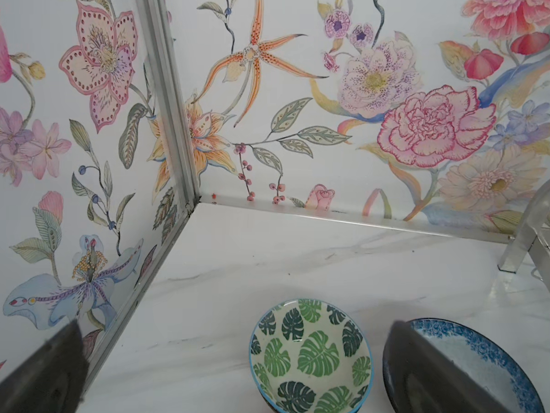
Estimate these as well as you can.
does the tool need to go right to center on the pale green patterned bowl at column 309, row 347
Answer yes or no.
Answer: Yes
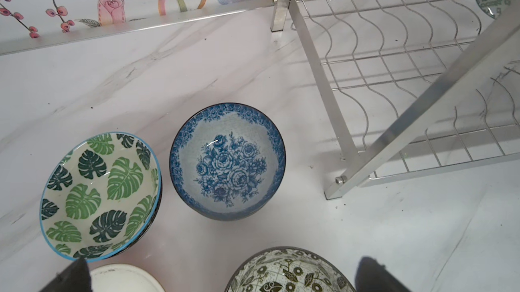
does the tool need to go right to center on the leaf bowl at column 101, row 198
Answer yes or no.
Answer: No
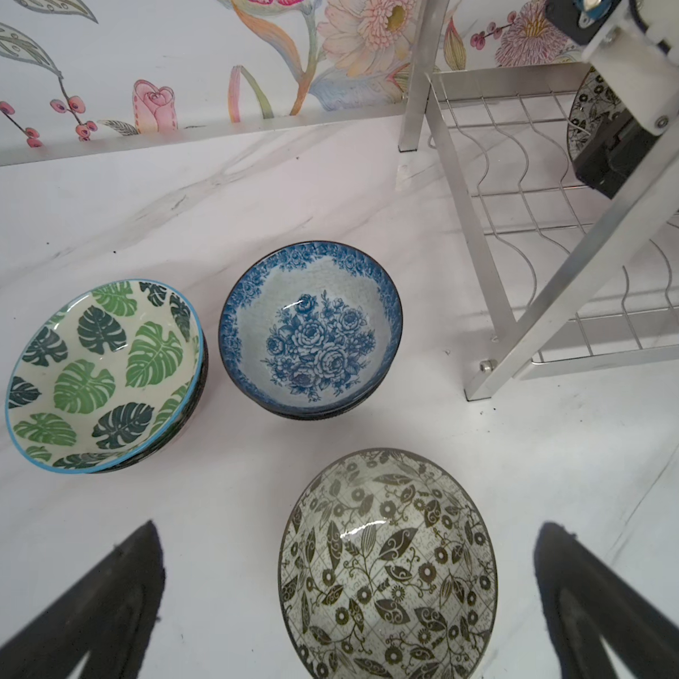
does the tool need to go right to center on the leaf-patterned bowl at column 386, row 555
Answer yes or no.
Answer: Yes
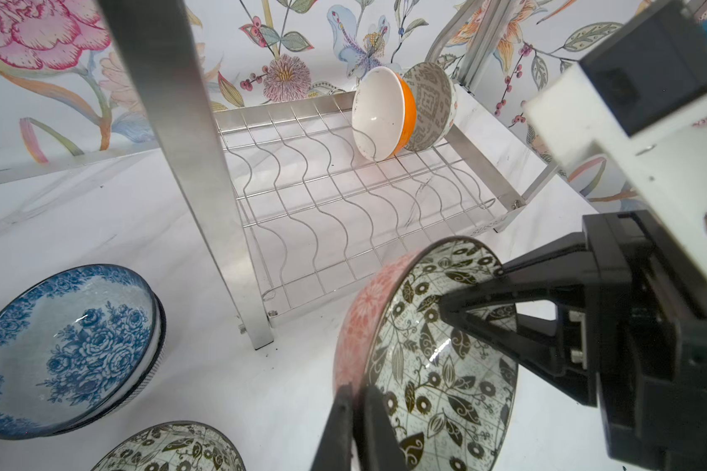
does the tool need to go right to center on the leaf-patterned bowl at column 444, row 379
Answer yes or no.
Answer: Yes
